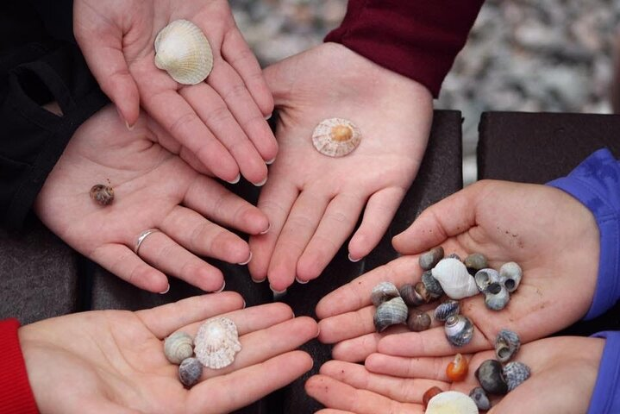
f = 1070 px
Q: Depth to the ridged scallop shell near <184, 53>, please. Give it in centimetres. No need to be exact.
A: About 73 centimetres from the camera.
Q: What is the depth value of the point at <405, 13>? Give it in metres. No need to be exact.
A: Approximately 0.78 metres.
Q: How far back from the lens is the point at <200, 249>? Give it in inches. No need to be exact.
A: That's 28 inches.
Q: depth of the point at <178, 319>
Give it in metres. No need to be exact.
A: 0.67 metres, roughly.
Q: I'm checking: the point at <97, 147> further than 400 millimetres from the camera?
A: Yes
